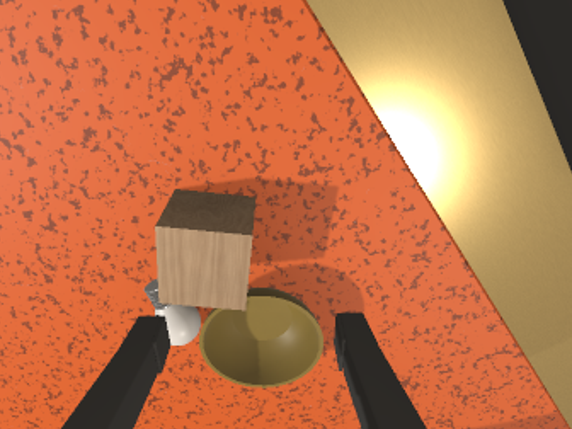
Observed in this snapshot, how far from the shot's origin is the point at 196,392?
35.8 cm

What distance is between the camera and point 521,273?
104.5 centimetres

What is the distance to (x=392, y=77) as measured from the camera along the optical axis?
834mm

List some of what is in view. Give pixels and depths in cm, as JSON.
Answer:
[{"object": "bulb", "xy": [176, 317], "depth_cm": 28.3}, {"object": "cube", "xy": [205, 249], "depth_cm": 22.9}, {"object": "bowl", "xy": [263, 339], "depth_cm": 32.6}]

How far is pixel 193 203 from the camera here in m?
0.25

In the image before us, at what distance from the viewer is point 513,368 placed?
0.35 m

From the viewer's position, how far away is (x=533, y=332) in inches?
44.71
